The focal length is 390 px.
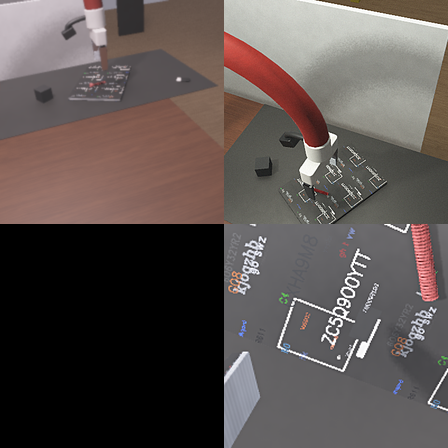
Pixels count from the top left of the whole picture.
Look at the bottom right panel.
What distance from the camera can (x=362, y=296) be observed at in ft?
0.63

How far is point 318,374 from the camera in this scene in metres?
0.24

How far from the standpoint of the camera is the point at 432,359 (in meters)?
0.20

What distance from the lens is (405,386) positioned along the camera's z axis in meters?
0.22
